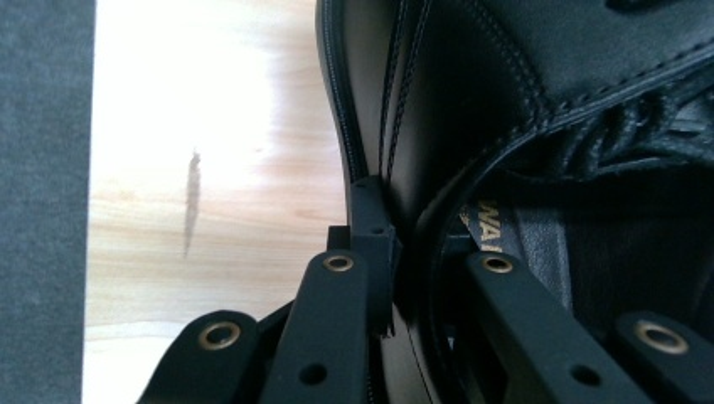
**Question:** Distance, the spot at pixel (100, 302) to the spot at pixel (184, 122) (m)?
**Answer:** 0.163 meters

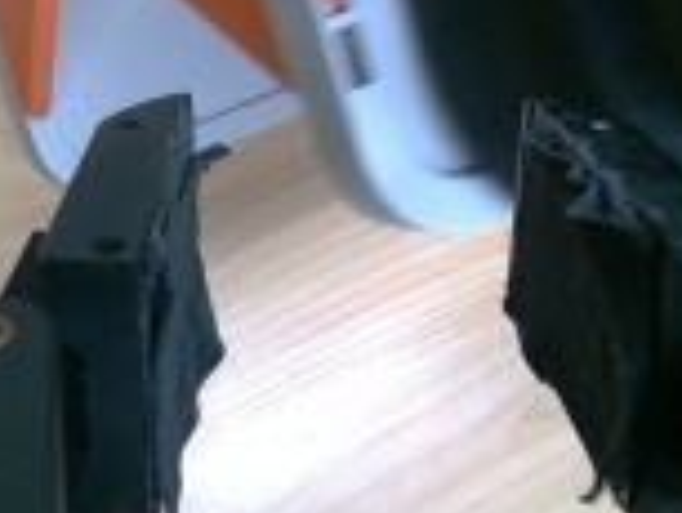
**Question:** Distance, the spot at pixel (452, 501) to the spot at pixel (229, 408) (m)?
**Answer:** 0.114 meters

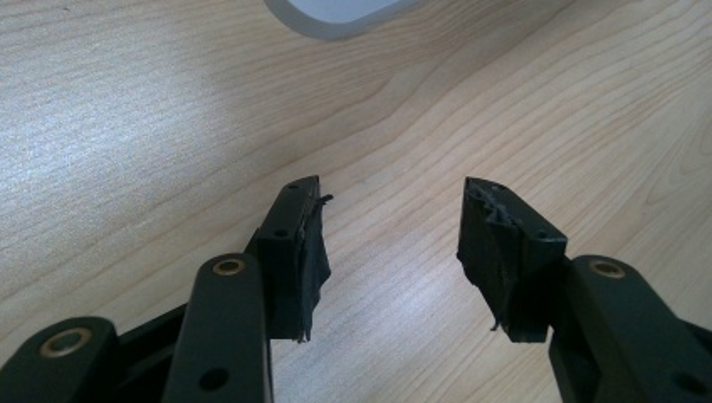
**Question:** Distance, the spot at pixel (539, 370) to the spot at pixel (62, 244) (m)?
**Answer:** 0.202 meters

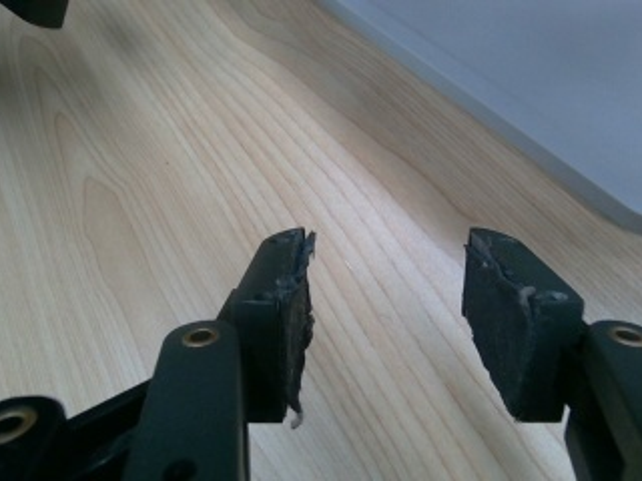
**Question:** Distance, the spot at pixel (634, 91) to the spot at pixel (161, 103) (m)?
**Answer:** 0.219 meters

